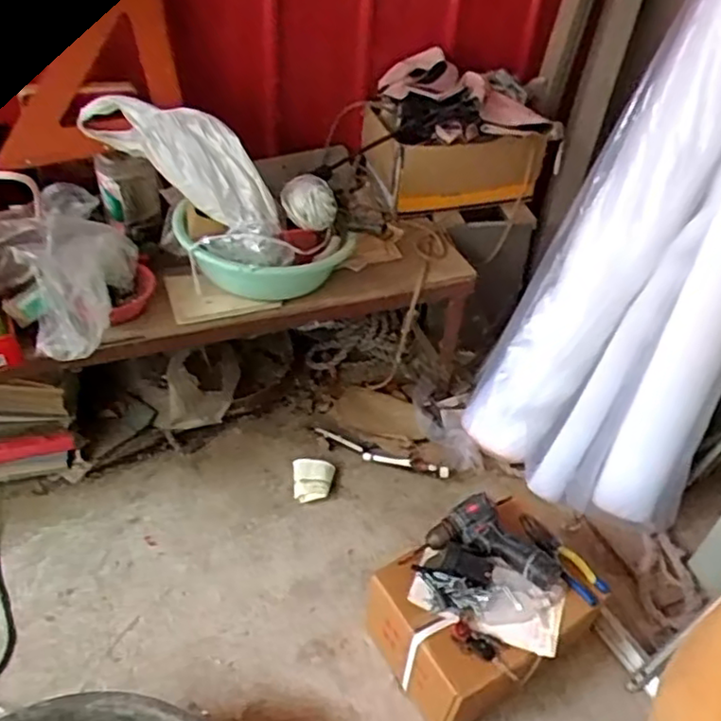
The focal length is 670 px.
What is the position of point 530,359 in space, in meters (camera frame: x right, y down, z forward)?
(0.370, -0.003, 1.458)

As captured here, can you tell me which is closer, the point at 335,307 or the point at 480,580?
the point at 480,580

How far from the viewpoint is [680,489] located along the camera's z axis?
1.41 m

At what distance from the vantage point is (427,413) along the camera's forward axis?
166.3 centimetres

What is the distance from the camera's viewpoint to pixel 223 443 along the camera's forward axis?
1.62 metres

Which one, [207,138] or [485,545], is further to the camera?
[207,138]

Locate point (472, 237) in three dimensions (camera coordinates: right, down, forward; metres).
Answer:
(0.281, -0.309, 1.674)

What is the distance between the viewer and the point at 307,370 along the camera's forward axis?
5.813 ft

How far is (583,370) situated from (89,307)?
1015mm

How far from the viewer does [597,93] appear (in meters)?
1.66

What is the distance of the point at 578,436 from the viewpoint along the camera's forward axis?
1.44 metres

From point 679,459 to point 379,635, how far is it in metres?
0.73

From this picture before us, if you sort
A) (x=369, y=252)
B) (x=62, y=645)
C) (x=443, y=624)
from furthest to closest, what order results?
(x=369, y=252)
(x=62, y=645)
(x=443, y=624)

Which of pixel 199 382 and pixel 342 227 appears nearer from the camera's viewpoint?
pixel 342 227

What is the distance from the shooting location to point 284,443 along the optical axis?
1.61 meters

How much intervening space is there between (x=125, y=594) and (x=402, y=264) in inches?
35.10

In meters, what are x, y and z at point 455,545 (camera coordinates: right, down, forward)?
(0.165, 0.320, 1.158)

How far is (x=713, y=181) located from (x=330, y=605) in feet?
3.66

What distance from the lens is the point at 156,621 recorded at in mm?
1263

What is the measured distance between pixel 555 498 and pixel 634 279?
1.638 feet

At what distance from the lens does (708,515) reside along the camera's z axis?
141.8cm

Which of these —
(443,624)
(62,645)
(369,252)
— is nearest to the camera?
(443,624)

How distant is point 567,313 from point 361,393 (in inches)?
21.38
